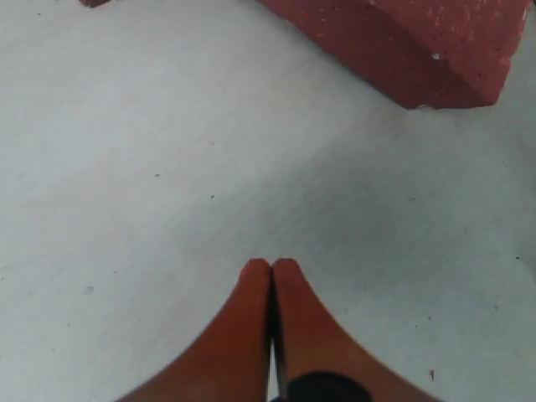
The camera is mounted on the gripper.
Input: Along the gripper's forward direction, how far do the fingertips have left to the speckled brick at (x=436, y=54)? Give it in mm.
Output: The forward offset of the speckled brick at (x=436, y=54) from the gripper's fingertips along the gripper's pointing direction is 71 millimetres.
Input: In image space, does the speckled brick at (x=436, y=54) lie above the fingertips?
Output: Yes.
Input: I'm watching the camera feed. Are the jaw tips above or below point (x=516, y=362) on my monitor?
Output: In the image, the jaw tips are above point (x=516, y=362).
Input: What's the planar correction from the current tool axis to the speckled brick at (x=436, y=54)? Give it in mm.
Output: In the tool frame, pointing the fingers straight at the speckled brick at (x=436, y=54) calls for a shift of 65 millimetres to the right and 62 millimetres up.
